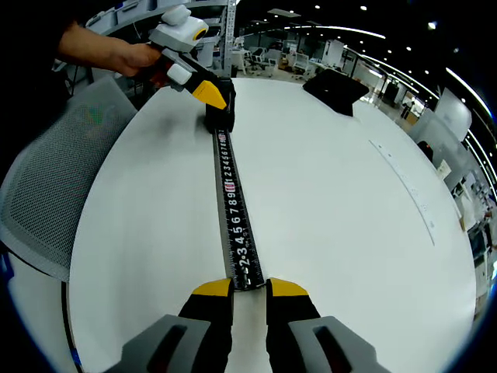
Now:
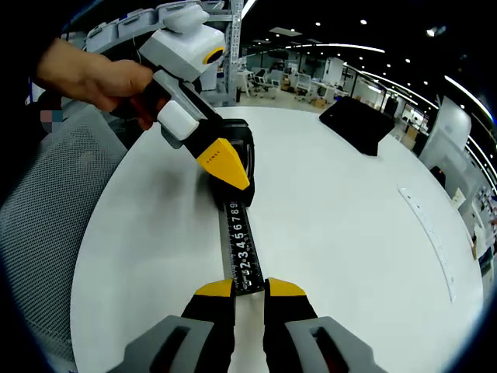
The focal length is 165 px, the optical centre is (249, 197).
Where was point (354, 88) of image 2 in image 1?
[354, 71]
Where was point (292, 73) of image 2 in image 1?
[290, 53]
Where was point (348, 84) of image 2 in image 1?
[347, 66]
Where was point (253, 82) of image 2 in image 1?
[250, 61]
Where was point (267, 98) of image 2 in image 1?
[264, 76]
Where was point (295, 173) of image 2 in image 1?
[270, 117]
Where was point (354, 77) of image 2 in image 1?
[354, 60]
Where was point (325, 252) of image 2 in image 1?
[288, 158]
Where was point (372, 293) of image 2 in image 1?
[332, 194]
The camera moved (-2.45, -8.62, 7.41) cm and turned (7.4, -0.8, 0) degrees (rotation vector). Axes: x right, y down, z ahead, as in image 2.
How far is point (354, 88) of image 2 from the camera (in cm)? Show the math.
Match in image 1: (354, 71)
Lens distortion: too large to triangulate
Depth ≈ 350.1 cm
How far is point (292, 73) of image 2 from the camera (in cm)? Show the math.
Match in image 1: (290, 53)
Lens distortion: too large to triangulate
Depth ≈ 356.8 cm
